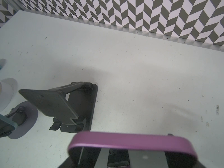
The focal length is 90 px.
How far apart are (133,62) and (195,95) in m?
0.173

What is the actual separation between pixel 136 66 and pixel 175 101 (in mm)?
128

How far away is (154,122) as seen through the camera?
0.633 ft

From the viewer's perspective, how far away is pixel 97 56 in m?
0.302

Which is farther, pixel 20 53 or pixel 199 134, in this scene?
pixel 20 53

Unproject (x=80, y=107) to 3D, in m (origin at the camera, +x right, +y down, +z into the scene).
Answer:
(-0.074, 0.055, 0.239)

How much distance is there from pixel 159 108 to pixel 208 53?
205 millimetres

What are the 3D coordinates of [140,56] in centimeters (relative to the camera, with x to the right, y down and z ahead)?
(8.6, -7.4, 26.8)

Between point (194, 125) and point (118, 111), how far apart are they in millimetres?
168

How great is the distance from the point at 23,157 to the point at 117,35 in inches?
15.12

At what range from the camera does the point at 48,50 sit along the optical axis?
1.173ft

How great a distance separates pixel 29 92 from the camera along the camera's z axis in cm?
15.3

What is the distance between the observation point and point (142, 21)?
28.8cm

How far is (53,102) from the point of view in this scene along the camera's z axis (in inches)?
6.26

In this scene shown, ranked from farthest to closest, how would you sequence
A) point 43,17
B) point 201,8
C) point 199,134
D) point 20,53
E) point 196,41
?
point 43,17 → point 20,53 → point 196,41 → point 201,8 → point 199,134

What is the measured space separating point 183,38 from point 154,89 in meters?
0.195

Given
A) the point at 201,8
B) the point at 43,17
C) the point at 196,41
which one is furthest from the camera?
the point at 43,17

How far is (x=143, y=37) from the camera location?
0.968 ft

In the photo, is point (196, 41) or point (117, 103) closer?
point (117, 103)

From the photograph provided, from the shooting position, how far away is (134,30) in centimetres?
32.2

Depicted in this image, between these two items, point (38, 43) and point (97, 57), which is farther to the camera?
point (38, 43)

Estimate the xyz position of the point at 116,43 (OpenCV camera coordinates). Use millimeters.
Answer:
(18, -125, 310)

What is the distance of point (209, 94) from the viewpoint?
186 millimetres
